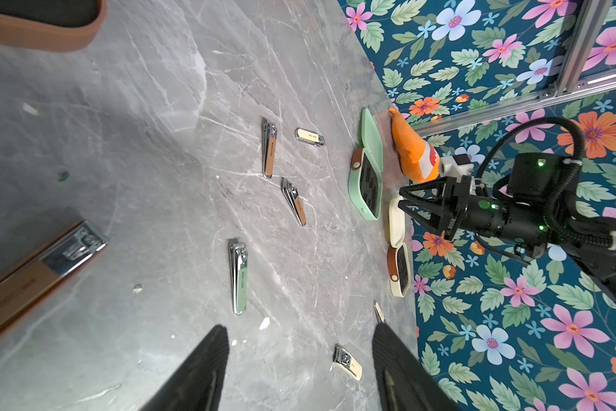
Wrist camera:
Where do I need to move, side to side and up and down, to be pointing at the larger brown-handled clipper @ (42, 260)?
1: 120 mm to the right, 18 mm up
2: 120 mm to the left, 18 mm up
=> 2
Along the line the hand is pointing, how far ahead of the fingertips does the larger brown-handled clipper @ (42, 260) lie?
1: 22 mm
2: 10 mm
=> 1
